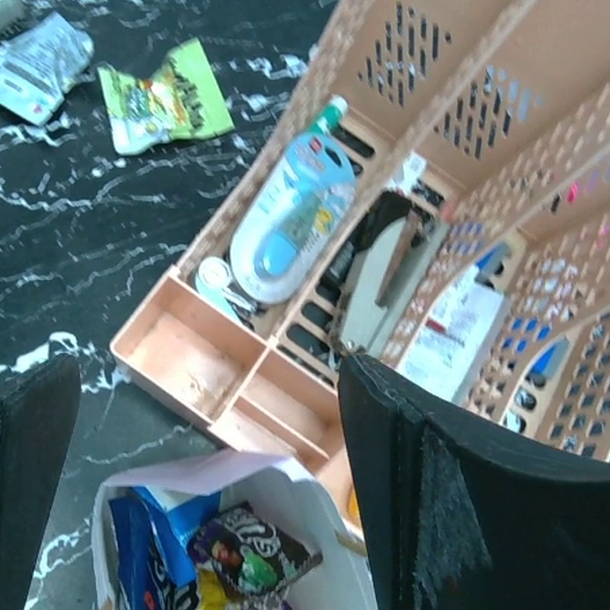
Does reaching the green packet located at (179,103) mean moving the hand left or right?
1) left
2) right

1

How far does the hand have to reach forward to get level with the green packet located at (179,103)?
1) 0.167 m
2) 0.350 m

2

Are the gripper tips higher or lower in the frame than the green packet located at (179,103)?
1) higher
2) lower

2

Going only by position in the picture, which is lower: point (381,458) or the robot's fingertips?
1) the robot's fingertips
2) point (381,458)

2

